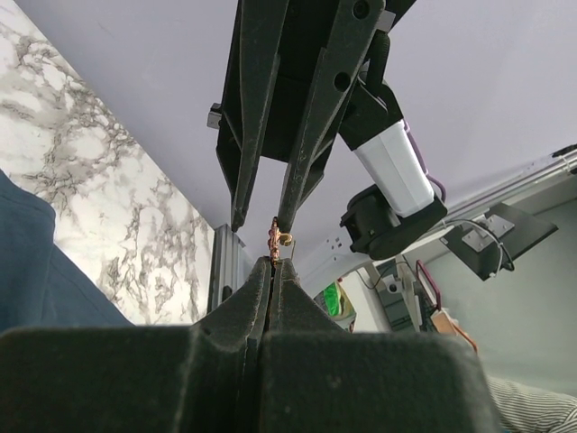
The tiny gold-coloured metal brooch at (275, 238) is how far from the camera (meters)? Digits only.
0.156
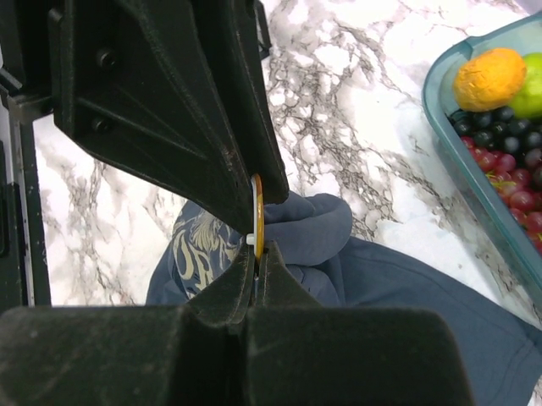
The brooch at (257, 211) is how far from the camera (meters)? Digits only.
0.130
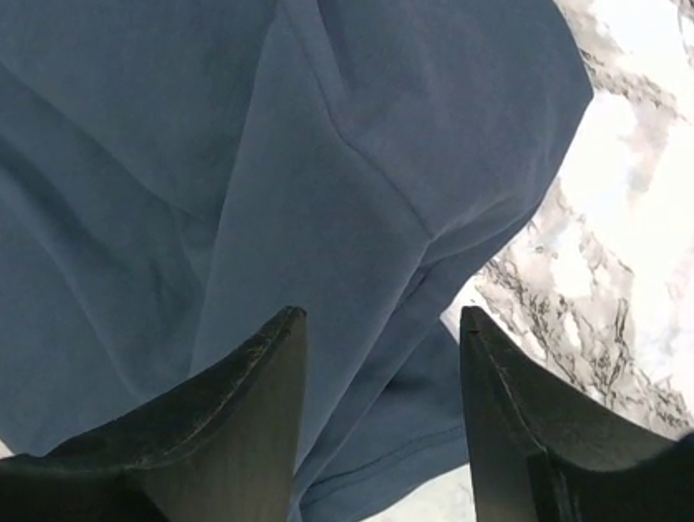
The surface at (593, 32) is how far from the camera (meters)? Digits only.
0.260
